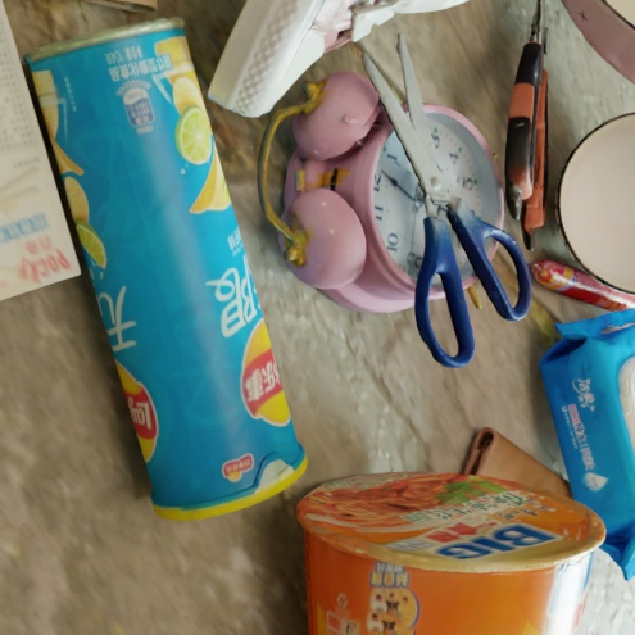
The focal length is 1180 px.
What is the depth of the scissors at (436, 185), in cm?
59.3
